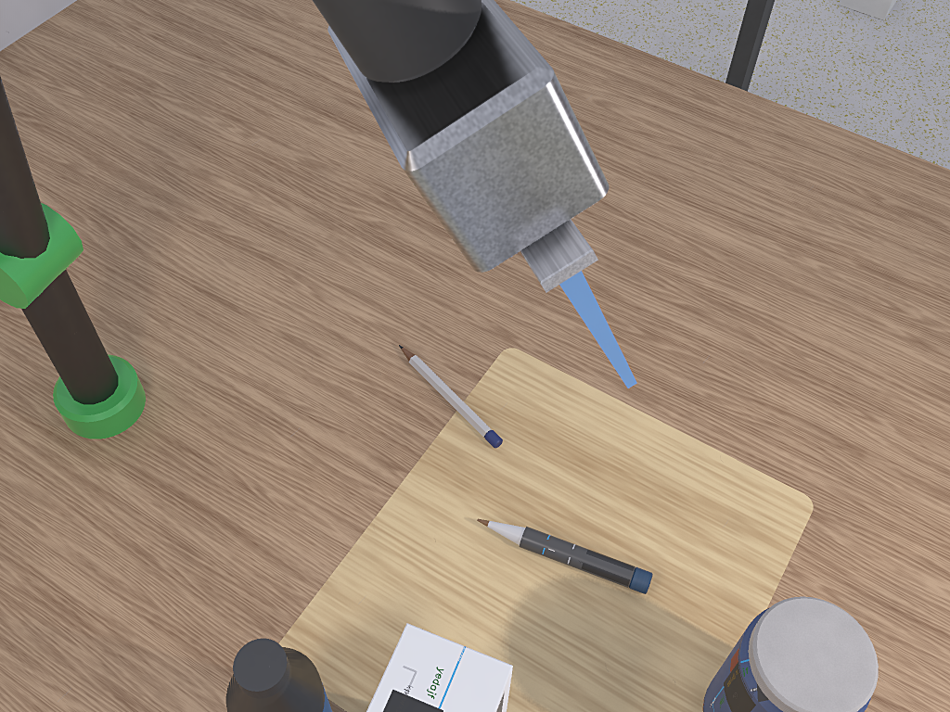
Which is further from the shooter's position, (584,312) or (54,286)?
(54,286)

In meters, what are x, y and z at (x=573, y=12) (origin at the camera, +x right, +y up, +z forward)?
(0.246, 0.855, 2.421)

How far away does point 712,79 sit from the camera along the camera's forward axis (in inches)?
44.39

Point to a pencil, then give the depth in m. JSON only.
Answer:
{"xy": [453, 399], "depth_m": 0.848}

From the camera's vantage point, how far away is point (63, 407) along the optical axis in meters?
0.806

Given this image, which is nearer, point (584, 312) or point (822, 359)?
point (584, 312)

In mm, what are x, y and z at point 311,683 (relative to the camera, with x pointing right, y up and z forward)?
(-98, -196, 581)

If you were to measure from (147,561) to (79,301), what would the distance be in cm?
20.9

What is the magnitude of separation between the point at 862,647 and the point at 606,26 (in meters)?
2.053

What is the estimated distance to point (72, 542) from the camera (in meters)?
0.773

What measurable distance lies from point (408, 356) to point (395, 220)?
0.585 ft

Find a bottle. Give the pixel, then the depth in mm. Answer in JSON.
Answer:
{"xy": [275, 680], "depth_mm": 540}

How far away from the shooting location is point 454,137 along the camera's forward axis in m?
0.289

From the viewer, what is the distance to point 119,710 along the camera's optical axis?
27.45 inches

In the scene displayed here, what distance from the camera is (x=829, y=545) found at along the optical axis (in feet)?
2.567

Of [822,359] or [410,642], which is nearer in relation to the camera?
[410,642]

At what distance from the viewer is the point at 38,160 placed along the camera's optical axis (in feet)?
3.376

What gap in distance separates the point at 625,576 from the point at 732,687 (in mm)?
140

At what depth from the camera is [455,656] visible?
54.5 centimetres
